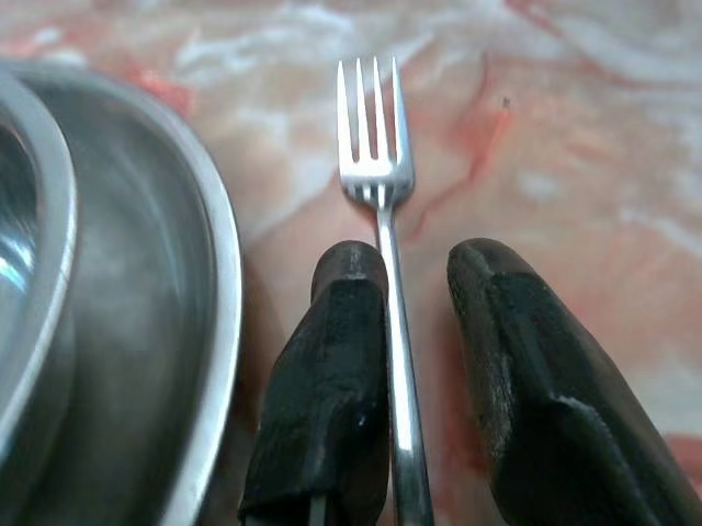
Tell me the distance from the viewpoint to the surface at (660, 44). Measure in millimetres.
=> 180 millimeters
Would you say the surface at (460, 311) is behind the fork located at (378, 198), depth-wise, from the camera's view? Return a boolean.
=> false
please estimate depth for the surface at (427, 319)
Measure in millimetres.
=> 109 millimeters
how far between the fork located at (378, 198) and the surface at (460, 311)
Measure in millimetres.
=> 55 millimeters
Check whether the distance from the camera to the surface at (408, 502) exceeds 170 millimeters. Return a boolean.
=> false
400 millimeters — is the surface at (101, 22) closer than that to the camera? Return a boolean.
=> true
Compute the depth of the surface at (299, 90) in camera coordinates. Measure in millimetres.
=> 171 millimeters
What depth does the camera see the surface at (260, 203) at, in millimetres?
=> 136 millimeters
